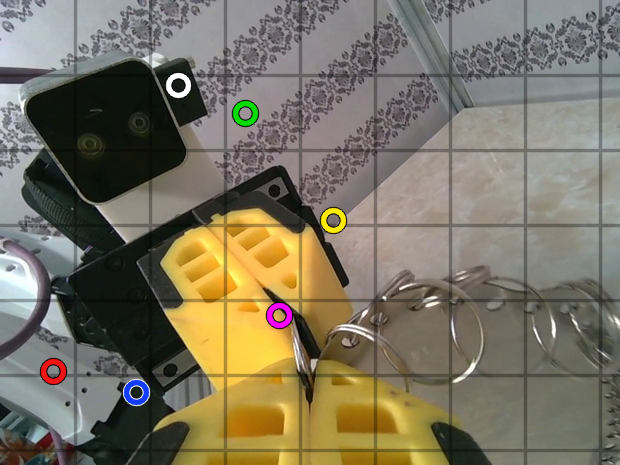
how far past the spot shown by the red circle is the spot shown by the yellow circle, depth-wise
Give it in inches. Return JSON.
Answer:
{"estimate_in": 16.5}
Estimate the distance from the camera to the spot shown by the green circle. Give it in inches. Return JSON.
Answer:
{"estimate_in": 27.7}
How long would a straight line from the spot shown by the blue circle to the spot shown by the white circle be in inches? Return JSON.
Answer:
{"estimate_in": 16.1}
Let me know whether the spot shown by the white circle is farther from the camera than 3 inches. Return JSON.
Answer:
{"estimate": true}
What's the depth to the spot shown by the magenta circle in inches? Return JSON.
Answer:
{"estimate_in": 3.8}
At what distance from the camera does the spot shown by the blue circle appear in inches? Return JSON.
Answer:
{"estimate_in": 17.3}
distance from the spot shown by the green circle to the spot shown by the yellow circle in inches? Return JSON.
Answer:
{"estimate_in": 10.9}
